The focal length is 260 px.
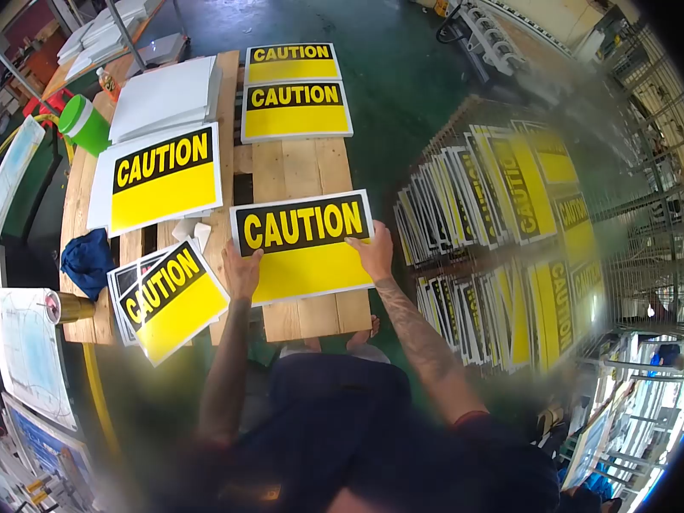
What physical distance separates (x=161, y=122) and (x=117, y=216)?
303mm

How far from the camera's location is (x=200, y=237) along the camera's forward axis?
0.68m

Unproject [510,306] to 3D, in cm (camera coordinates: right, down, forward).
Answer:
(53.3, 15.3, 69.0)

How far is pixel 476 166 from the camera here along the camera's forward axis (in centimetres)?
74.3

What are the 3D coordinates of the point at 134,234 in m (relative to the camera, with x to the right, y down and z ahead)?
(-0.650, -0.073, 0.637)

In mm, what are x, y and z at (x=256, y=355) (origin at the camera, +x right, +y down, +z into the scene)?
(-478, 563, 1359)

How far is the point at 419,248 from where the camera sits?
4.204 feet

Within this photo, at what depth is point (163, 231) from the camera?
2.159 feet

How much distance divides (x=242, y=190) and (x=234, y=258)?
0.963ft

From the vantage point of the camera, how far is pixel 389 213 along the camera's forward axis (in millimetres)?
1819

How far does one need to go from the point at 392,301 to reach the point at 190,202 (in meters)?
0.51

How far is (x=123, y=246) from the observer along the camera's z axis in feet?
2.05

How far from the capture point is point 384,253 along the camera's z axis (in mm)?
591

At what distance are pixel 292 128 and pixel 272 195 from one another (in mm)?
221

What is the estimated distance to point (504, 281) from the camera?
71.9 centimetres

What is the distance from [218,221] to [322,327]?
0.43 metres

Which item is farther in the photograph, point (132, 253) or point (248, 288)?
point (132, 253)

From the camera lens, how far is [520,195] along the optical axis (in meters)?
0.63

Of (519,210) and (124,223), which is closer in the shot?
(124,223)

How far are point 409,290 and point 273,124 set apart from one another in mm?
1133

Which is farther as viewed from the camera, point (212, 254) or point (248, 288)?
point (212, 254)
